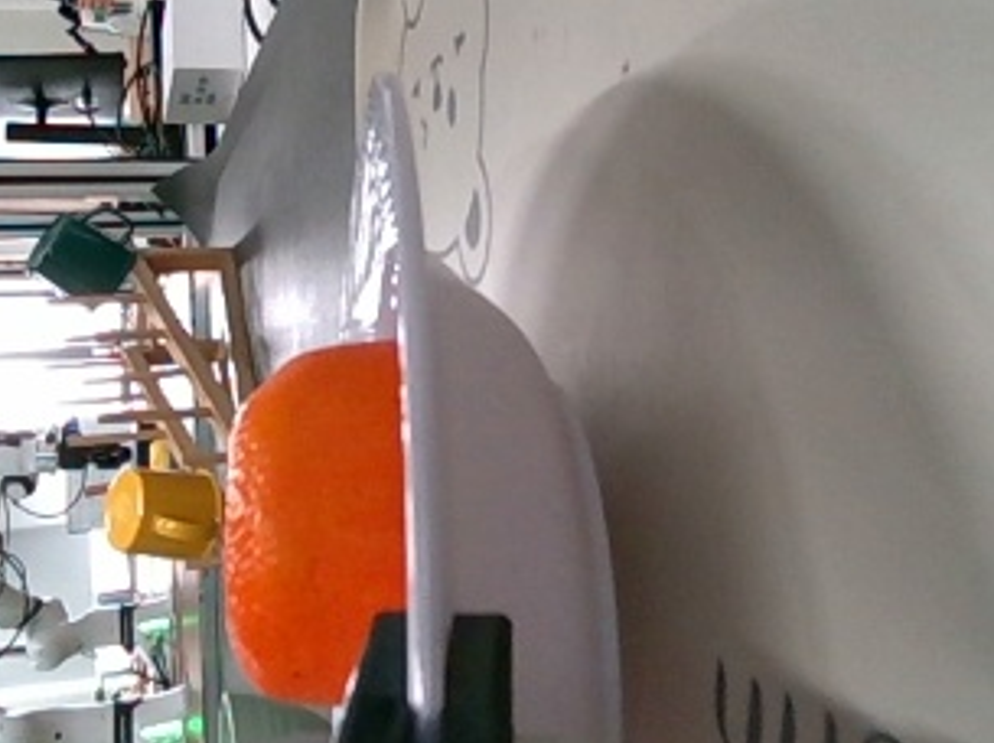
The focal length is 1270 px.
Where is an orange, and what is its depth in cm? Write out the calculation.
Position in the image: (314, 457)
Edges: (314, 350), (314, 705)
Size in pixels = 705 - 350 = 355 px
Physical size ~ 6.0 cm
Depth = focal length * physical size / size in pixels = 1270 * 6.0 / 355 = 21.5 cm
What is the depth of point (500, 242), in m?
0.30
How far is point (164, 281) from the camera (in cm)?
115.0
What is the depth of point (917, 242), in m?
0.14
